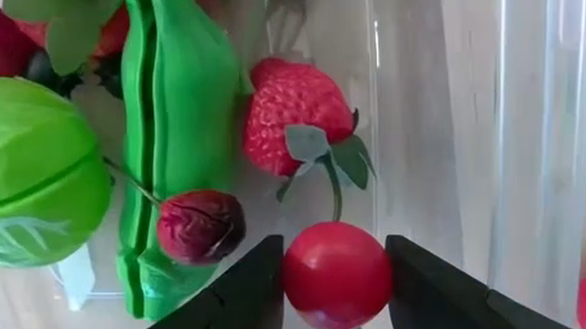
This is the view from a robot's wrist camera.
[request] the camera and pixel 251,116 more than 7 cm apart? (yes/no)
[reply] yes
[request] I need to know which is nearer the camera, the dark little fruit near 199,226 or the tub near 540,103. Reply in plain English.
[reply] Going with the dark little fruit.
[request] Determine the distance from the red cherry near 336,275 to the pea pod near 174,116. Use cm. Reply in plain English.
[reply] Approximately 5.5 cm.
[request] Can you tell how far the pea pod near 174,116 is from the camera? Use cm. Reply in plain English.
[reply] The pea pod near 174,116 sits about 10.5 cm away.
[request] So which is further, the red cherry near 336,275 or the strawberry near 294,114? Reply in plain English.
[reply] That would be the strawberry.
